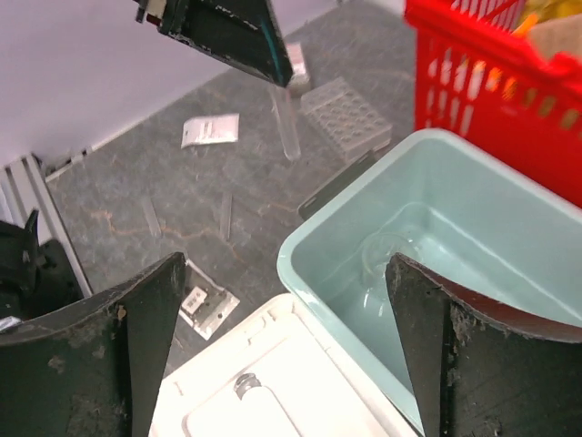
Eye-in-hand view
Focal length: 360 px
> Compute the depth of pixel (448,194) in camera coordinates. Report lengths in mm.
378 mm
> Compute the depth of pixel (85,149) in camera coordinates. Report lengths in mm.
651 mm
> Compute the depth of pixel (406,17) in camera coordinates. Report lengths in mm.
311 mm
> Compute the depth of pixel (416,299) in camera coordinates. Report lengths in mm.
118 mm
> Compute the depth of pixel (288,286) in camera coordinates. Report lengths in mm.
286 mm
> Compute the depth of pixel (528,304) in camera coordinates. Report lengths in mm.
373 mm
